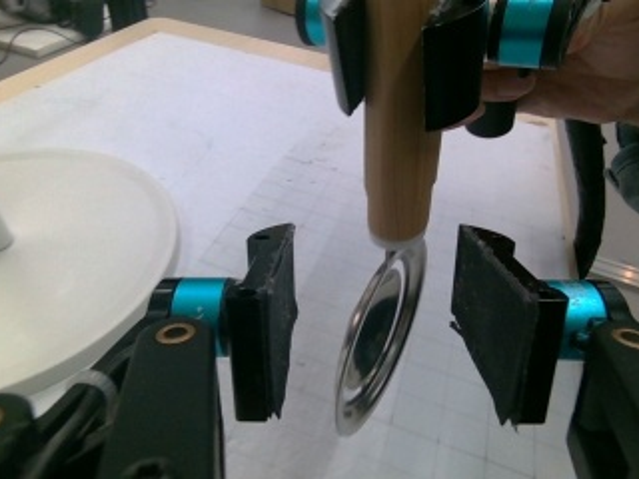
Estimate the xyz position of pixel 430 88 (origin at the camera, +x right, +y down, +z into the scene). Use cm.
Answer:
(2.3, -3.1, 8.8)

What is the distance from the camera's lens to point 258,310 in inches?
2.98

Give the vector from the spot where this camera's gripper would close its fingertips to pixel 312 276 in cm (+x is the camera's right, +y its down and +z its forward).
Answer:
(-1.8, 1.7, 17.1)

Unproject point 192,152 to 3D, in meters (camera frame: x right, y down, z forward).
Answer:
(-0.108, -0.074, 0.372)

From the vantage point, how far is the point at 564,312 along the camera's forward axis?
70mm

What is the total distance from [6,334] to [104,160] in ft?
0.502

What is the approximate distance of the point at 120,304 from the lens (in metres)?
0.242

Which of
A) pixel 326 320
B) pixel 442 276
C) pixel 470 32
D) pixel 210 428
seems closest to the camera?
pixel 210 428

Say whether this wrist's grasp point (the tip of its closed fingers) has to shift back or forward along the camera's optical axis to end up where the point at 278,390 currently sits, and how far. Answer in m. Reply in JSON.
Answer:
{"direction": "back", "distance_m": 0.028}

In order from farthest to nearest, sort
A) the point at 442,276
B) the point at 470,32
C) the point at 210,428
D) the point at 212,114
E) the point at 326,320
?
the point at 212,114 → the point at 442,276 → the point at 326,320 → the point at 470,32 → the point at 210,428

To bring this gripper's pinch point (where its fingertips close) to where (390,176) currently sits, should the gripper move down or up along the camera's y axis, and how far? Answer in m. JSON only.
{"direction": "up", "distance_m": 0.022}

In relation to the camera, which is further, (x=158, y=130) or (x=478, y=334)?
(x=158, y=130)

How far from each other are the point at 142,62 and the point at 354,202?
1.048 feet

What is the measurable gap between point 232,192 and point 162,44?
12.10 inches

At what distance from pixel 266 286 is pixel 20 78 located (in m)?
0.493

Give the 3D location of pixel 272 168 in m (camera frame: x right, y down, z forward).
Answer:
(-0.039, -0.060, 0.367)

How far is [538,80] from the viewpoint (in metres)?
0.191

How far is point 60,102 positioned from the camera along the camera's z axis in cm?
41.3

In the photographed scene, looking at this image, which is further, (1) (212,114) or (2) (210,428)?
(1) (212,114)

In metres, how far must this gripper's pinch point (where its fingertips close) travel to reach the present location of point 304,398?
0.134

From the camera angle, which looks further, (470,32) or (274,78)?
(274,78)

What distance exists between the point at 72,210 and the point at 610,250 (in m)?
1.434

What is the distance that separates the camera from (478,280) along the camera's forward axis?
94 millimetres

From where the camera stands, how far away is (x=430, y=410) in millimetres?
224

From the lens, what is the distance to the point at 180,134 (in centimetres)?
39.1

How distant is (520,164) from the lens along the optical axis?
411mm

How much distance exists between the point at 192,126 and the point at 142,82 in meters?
0.106
